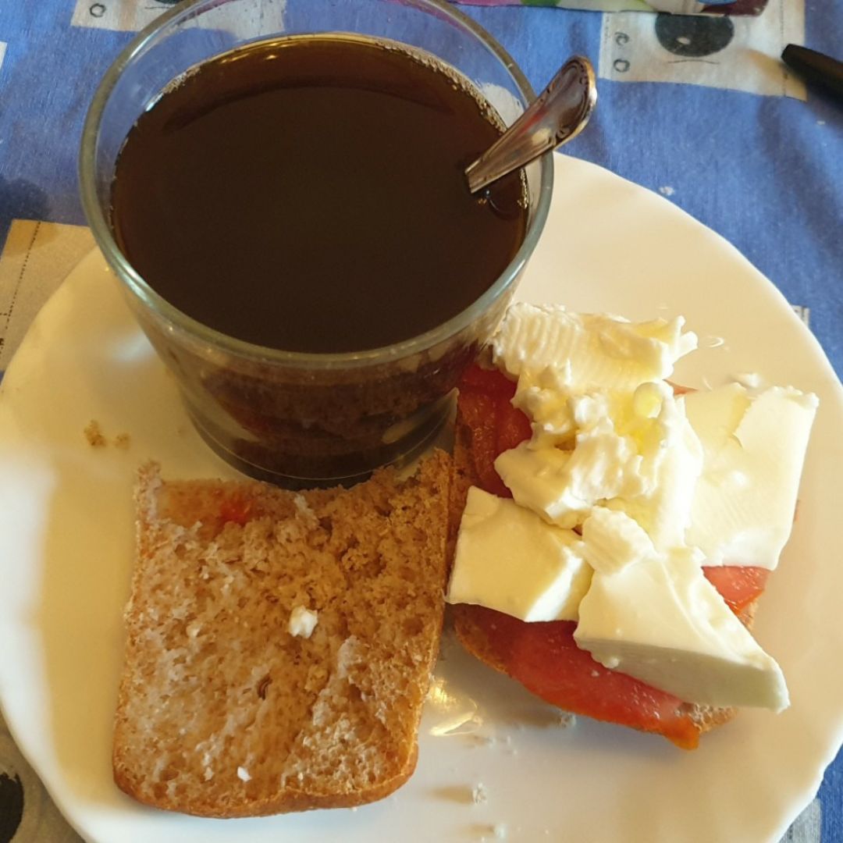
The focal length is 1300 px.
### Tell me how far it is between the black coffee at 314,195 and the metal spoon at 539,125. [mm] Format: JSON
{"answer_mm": 49}

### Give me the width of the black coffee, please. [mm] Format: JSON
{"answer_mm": 85}

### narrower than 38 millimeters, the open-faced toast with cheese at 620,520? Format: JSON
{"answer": false}

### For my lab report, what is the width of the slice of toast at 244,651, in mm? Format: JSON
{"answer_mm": 72}

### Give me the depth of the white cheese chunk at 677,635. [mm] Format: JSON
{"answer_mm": 256}

